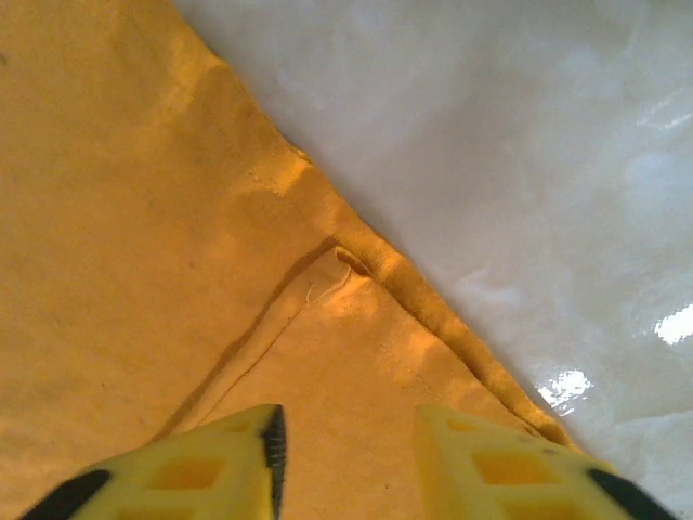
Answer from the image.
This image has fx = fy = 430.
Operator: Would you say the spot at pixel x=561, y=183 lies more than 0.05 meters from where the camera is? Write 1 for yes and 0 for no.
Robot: 1
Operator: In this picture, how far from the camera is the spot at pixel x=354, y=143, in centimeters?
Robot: around 12.0 centimeters
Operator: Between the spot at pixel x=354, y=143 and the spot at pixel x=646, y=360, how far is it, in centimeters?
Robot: around 10.4 centimeters
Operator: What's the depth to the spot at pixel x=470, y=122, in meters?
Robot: around 0.111 meters
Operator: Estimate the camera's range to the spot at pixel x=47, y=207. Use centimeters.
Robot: around 15.2 centimeters
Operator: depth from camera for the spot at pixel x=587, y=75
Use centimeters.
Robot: around 10.1 centimeters
